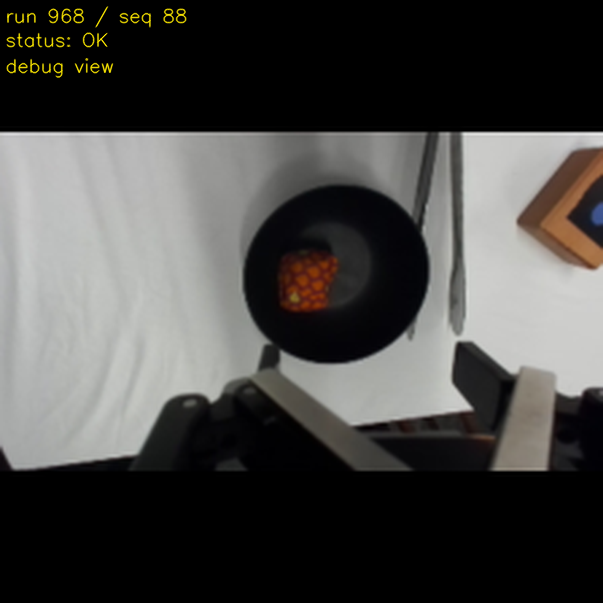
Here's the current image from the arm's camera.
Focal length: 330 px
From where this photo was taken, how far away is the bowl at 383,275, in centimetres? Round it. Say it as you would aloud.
Thirty-five centimetres.
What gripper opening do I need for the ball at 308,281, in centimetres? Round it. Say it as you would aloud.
Six centimetres.
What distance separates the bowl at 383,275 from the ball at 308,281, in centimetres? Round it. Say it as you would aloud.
Eight centimetres.
